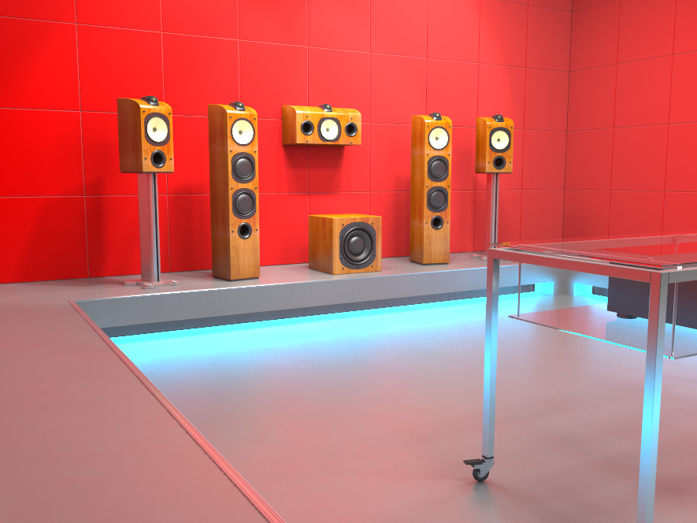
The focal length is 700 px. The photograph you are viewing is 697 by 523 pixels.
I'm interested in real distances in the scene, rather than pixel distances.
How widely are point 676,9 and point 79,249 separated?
448cm

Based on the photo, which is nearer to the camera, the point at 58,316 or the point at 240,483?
the point at 240,483

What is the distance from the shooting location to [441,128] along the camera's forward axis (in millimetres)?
4792

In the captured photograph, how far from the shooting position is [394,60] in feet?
16.9

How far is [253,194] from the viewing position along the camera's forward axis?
4166mm

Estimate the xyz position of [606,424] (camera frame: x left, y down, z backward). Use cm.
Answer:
(-92, 58, -248)

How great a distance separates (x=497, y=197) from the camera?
16.8 ft

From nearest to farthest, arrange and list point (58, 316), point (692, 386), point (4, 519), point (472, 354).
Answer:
point (4, 519) → point (692, 386) → point (58, 316) → point (472, 354)

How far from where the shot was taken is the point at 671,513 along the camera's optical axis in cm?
182

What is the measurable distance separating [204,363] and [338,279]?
1.19m

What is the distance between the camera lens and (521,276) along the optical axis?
16.2 feet

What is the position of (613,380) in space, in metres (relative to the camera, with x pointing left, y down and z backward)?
(-1.14, 0.51, -3.00)

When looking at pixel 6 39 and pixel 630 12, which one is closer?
pixel 6 39

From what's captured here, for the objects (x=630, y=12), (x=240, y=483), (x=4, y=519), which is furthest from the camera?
(x=630, y=12)

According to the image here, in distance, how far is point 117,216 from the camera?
431cm

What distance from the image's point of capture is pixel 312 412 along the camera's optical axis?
8.52ft

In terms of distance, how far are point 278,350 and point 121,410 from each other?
1.67 metres

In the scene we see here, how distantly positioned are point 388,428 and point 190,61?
2.95 metres

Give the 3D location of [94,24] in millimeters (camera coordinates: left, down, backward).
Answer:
(1497, -1397, -4134)

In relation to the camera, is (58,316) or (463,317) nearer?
(58,316)

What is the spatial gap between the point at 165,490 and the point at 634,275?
109 centimetres

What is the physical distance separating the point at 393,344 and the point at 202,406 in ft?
4.15

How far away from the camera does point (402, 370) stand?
3.15 metres
